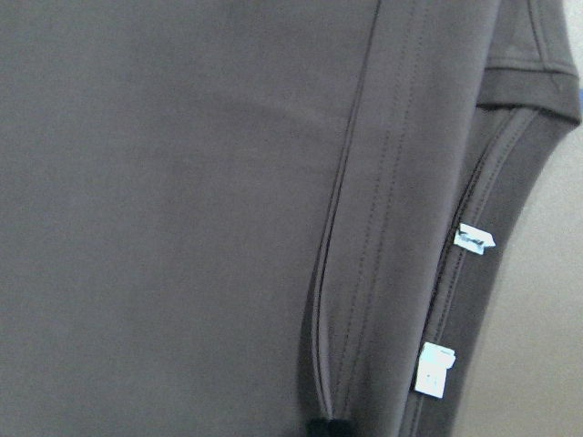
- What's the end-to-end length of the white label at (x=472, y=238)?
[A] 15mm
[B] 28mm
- [A] 15mm
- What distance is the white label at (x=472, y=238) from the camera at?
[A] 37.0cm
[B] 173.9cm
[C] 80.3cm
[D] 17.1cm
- [D] 17.1cm
